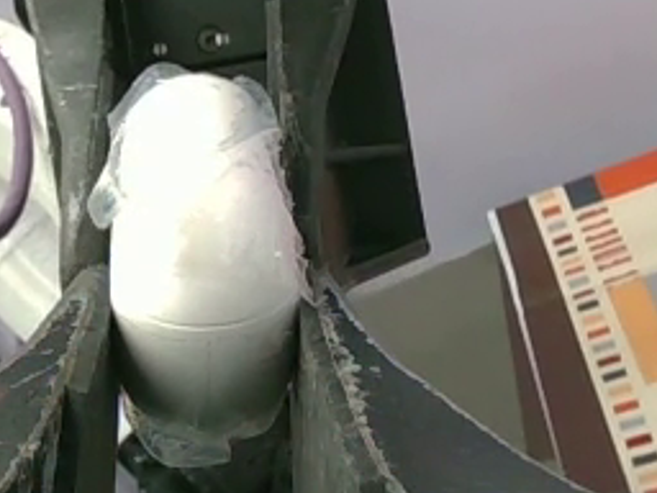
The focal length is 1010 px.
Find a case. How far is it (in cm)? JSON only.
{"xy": [204, 237], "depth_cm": 12.1}
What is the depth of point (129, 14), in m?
0.235
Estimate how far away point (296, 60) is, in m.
0.185
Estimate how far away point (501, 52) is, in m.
0.770
